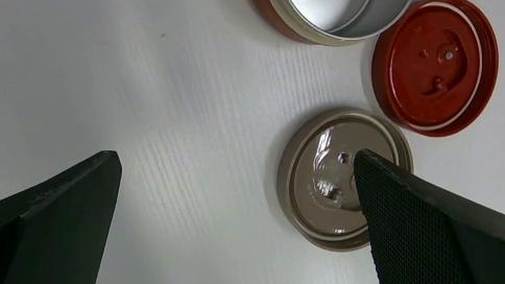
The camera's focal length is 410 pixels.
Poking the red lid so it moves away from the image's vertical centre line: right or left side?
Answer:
Left
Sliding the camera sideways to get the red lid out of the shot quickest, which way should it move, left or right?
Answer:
Left
